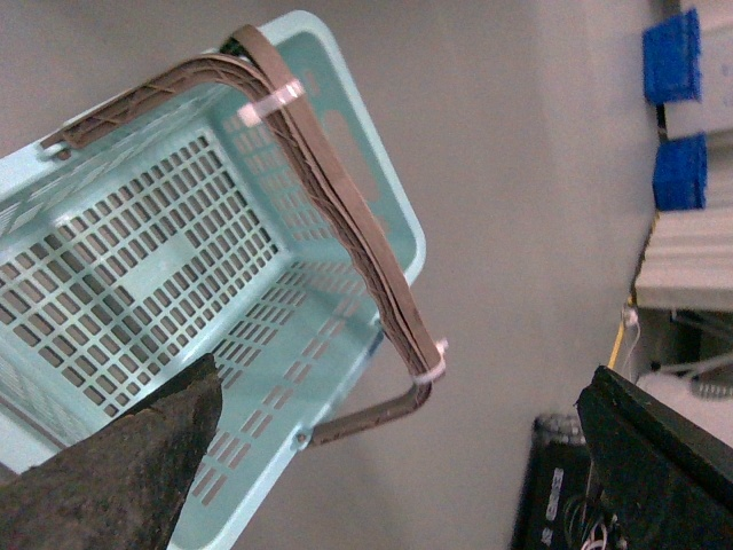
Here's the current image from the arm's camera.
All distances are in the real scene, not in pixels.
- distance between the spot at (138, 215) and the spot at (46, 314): 125 mm
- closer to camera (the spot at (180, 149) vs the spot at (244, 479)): the spot at (244, 479)
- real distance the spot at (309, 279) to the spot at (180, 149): 203 mm
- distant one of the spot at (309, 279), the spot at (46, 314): the spot at (309, 279)
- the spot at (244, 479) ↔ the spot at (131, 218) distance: 278 mm
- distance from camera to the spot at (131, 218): 459 mm
